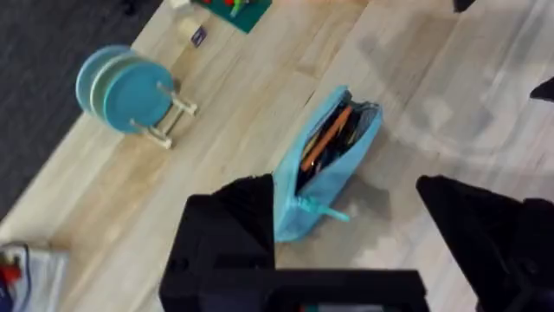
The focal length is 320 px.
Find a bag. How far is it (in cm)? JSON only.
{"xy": [300, 204], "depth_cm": 37.8}
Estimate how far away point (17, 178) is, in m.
1.46
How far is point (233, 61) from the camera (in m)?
0.52
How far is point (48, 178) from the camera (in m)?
0.52
